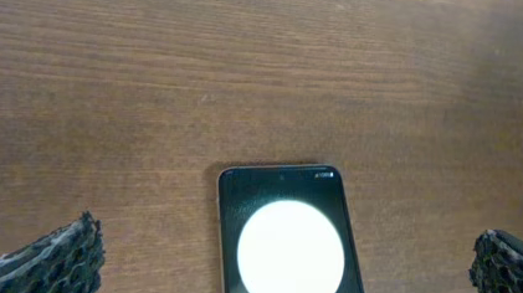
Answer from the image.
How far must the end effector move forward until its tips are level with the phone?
Approximately 7.3cm
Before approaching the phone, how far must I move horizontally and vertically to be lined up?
0.2cm to the left, 9.2cm down
